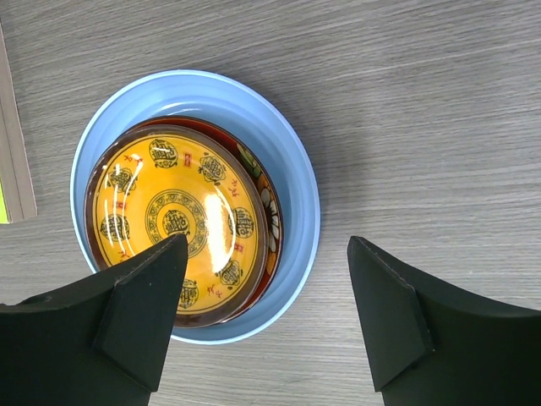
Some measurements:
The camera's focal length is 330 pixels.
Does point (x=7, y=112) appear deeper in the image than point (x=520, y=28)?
yep
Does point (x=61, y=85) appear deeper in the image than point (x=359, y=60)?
yep
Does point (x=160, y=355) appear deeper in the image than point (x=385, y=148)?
nope
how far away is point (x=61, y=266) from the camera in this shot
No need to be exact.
about 12 inches
